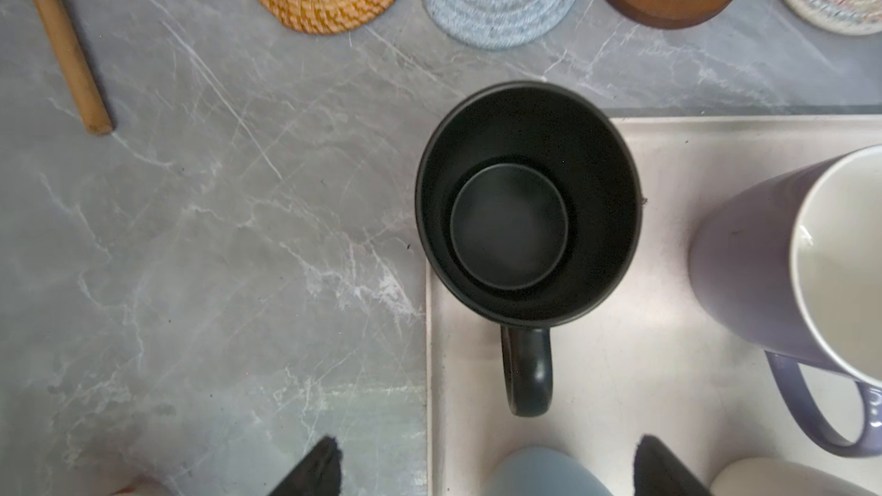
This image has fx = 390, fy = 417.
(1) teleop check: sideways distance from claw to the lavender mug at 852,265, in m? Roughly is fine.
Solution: Approximately 0.19 m right.
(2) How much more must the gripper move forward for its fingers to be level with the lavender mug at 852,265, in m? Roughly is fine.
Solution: About 0.11 m.
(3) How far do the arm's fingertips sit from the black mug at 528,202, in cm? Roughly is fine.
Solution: Around 16 cm, I'd say.
